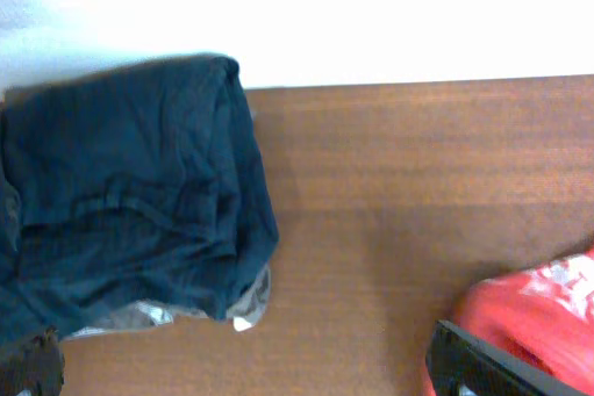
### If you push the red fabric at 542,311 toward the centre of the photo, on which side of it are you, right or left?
Right

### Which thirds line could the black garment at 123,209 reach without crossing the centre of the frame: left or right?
Left

